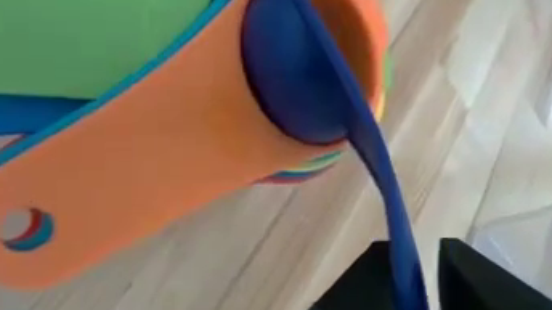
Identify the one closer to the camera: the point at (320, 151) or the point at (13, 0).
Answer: The point at (13, 0).
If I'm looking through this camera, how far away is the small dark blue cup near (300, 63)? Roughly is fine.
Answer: Around 138 millimeters.
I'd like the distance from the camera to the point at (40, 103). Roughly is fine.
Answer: Around 136 millimeters.
